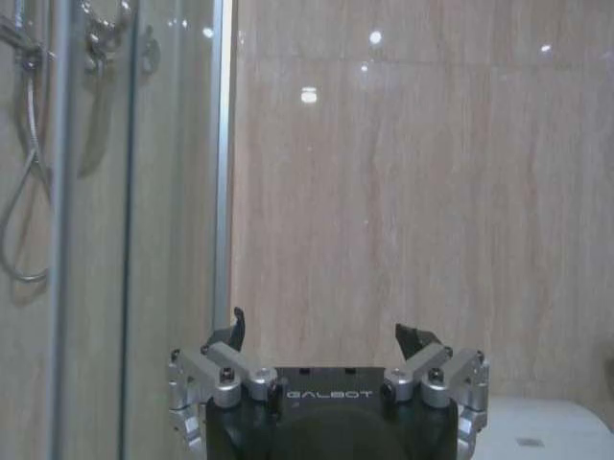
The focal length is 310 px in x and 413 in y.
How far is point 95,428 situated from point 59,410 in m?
0.054

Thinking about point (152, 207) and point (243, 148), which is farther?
point (243, 148)

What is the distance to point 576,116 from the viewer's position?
0.760 m

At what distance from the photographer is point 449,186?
756mm

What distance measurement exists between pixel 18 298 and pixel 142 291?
545 millimetres

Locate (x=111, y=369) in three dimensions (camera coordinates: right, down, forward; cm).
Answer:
(-21.4, 11.3, 33.9)

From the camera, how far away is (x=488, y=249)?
0.746 metres

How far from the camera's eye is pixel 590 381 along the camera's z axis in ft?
2.323

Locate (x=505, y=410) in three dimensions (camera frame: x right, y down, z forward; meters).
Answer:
(0.367, 0.248, 0.567)

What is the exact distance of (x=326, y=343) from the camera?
71.3 centimetres

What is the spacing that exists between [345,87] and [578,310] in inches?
26.89

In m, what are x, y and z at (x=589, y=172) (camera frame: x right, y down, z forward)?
(0.692, -0.109, 0.750)

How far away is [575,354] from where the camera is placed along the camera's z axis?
71.6cm

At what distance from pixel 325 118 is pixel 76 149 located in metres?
0.534

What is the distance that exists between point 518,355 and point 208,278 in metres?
0.725

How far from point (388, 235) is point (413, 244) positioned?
0.065 m

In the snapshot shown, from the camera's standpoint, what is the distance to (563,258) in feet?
2.420

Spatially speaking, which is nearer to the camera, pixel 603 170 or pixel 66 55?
pixel 66 55

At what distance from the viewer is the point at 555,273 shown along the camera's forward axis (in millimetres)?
736

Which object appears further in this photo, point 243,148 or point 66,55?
point 243,148

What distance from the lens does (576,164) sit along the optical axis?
0.753 m

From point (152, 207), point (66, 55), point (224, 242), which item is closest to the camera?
point (66, 55)

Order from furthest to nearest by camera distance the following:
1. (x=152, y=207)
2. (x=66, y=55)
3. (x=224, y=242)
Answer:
(x=224, y=242), (x=152, y=207), (x=66, y=55)
